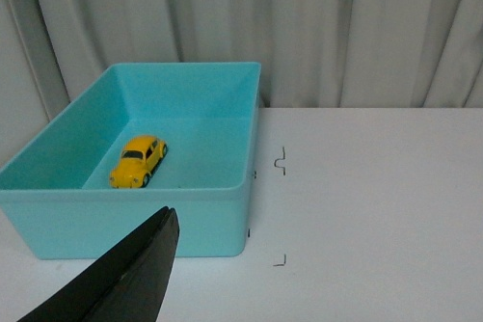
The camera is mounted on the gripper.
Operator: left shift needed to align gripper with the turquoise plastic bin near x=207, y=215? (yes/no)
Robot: yes
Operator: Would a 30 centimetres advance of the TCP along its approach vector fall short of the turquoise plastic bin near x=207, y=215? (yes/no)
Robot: no
